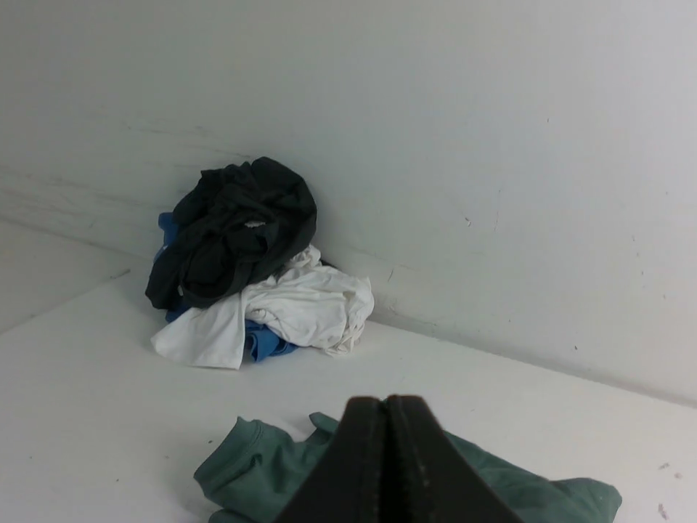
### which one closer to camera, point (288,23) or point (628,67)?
point (628,67)

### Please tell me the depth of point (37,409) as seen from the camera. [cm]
79.3 cm

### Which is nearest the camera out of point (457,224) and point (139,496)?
point (139,496)

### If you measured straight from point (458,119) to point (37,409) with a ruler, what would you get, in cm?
60.9 cm

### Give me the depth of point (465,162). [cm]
80.8 cm

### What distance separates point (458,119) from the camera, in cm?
79.0 cm

